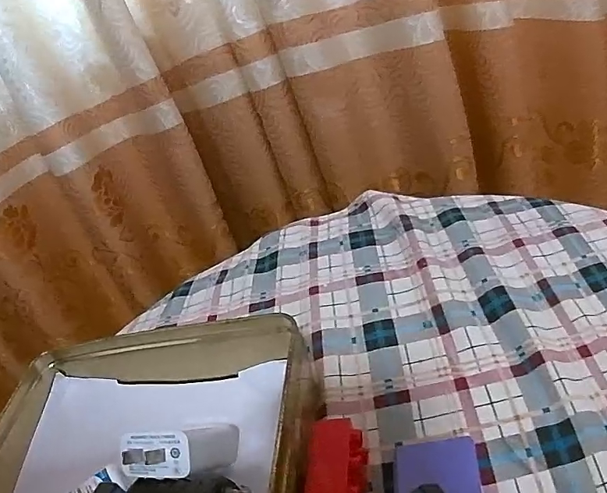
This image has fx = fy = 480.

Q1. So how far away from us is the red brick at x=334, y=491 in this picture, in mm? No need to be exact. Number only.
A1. 182

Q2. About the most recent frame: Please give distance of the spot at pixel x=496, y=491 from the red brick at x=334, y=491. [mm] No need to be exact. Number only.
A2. 79

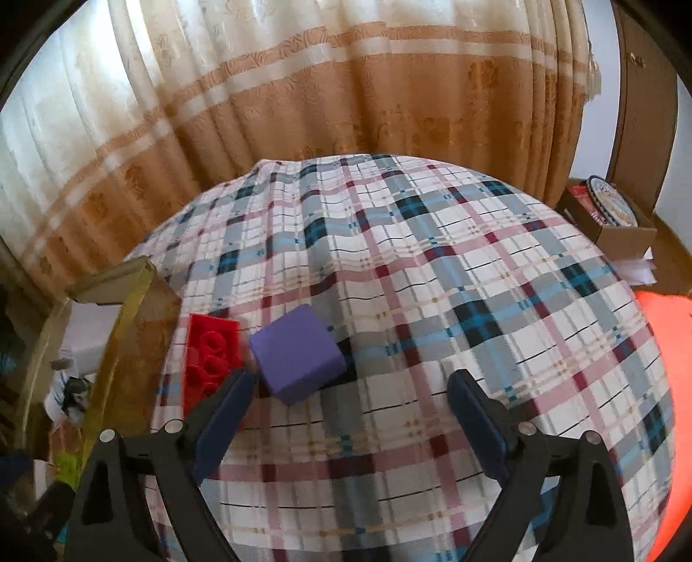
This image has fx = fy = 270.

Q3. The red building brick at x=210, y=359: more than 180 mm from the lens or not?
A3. nope

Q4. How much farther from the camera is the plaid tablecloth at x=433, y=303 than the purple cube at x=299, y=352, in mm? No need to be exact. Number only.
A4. 23

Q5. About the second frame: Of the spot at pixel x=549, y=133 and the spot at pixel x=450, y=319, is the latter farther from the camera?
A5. nope

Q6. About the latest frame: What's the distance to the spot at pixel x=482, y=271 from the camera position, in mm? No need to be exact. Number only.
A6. 146

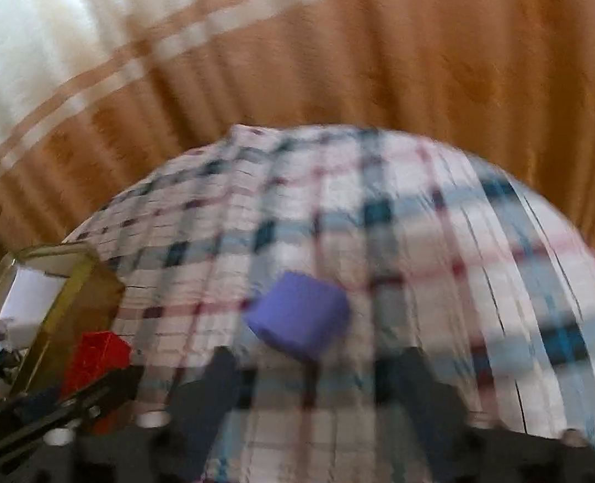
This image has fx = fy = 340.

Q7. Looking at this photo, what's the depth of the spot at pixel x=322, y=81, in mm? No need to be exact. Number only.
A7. 432

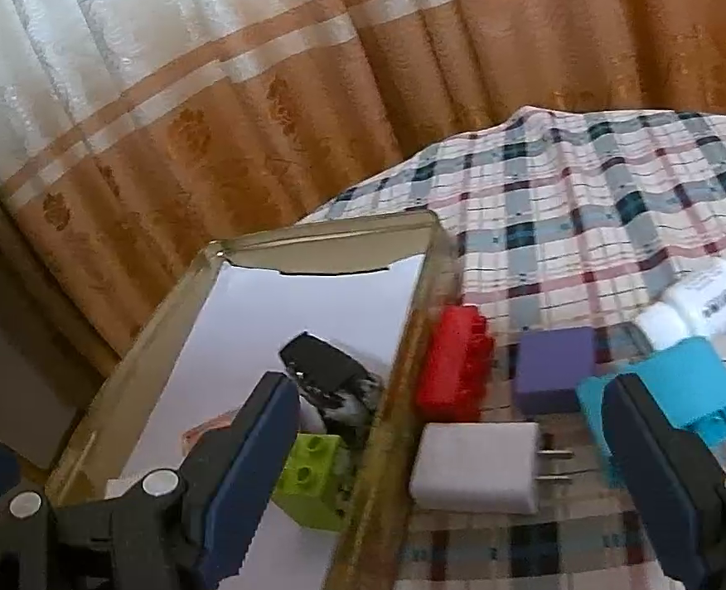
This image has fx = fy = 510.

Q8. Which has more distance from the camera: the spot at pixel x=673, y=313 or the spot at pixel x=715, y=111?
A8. spot at pixel x=715, y=111

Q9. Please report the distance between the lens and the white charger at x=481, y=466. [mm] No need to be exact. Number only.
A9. 203

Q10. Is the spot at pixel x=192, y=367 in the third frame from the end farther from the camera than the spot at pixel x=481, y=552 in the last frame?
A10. nope

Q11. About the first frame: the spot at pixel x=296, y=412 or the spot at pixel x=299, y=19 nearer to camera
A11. spot at pixel x=296, y=412

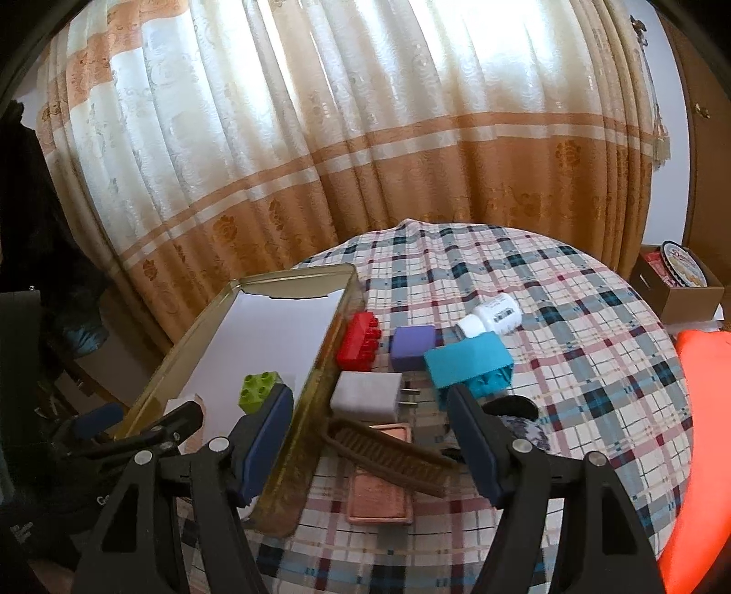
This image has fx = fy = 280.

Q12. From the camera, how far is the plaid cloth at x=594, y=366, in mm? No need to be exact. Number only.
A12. 178

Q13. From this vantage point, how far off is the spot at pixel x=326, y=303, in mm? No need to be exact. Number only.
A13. 348

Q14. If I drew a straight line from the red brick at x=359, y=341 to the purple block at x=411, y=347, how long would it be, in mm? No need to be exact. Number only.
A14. 47

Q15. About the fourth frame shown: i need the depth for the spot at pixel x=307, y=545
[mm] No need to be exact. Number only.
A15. 219

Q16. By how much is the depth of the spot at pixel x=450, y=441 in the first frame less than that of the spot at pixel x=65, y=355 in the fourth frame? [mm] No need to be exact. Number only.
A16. 1026

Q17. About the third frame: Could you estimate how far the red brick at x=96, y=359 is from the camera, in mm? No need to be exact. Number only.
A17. 161

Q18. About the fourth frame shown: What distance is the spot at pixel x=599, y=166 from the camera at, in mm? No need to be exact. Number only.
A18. 347

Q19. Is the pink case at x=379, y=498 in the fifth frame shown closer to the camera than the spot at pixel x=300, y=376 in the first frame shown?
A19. yep

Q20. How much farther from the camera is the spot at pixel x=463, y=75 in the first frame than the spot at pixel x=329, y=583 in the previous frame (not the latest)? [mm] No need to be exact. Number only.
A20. 384

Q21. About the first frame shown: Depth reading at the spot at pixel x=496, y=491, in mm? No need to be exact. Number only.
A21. 188

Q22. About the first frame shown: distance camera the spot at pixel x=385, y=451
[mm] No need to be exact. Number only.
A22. 227

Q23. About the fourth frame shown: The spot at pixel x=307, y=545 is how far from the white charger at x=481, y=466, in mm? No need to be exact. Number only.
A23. 91

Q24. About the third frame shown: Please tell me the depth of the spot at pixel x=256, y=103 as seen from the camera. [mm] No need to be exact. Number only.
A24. 478

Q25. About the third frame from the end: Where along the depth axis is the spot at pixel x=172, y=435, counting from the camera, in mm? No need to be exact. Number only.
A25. 69

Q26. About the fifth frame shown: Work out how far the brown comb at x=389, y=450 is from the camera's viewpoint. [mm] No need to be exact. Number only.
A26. 161

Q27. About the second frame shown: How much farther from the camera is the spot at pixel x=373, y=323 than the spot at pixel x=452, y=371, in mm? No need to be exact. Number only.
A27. 27

